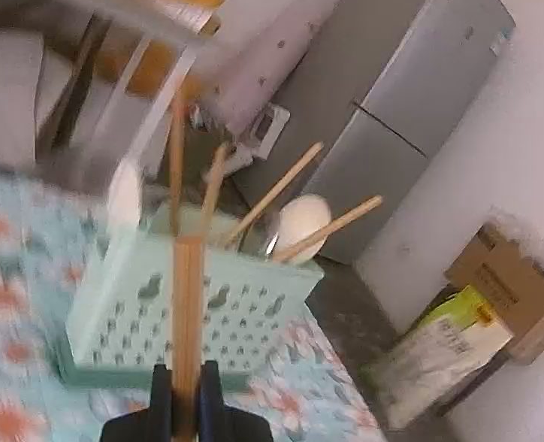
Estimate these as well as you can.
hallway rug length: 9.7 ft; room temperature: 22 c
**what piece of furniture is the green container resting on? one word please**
table

**Measure pixel x=388, y=164 to the boxy mint plastic basket at pixel x=127, y=304, straight line. Answer in m.**
2.01 m

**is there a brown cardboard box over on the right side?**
yes, there is

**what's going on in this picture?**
a black gripper holds a wooden stick in front of a mint green plastic basket with wooden sticks and utensils in it, with a grey fridge-like cabinet behind.

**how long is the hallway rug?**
the hallway rug is 9.7 ft long.

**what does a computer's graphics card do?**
it handles drawing images and video so they can be shown on a screen.

